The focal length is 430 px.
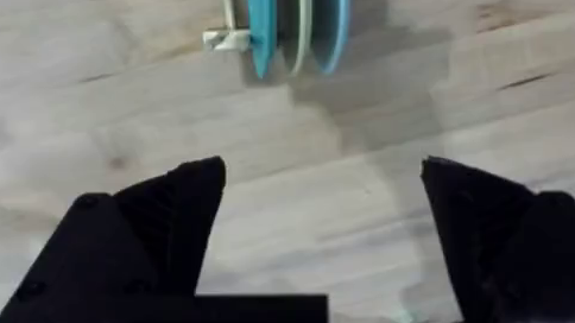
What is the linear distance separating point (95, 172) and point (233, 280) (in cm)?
18.3

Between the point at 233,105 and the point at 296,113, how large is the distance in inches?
2.38

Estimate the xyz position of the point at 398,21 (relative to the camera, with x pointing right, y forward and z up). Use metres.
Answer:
(0.102, 0.386, 0.128)

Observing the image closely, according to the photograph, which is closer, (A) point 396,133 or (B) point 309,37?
(B) point 309,37

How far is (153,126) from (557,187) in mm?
424

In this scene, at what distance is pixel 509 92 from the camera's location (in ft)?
1.352

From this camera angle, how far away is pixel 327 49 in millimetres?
303

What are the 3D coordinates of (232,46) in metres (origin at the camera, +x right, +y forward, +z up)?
(-0.049, 0.385, 0.102)

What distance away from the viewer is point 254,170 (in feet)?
1.450

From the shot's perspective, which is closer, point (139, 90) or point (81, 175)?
point (139, 90)

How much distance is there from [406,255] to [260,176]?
0.616 ft

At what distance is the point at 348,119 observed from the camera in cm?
42.2

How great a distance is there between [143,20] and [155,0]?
0.021 m

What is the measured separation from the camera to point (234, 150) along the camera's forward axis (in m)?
0.434

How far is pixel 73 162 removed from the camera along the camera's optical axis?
437mm

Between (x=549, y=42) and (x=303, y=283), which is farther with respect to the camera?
(x=303, y=283)

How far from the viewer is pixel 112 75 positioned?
15.93 inches

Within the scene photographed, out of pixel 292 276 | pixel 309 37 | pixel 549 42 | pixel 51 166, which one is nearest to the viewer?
pixel 309 37

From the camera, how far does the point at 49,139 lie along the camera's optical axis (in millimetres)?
428

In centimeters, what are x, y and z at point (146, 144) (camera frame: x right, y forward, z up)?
(-13.5, 43.0, 1.7)

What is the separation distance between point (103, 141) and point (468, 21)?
36.3cm

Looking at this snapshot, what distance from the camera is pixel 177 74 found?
404 millimetres

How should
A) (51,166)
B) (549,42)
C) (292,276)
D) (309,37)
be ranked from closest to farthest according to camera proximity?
(309,37) → (549,42) → (51,166) → (292,276)
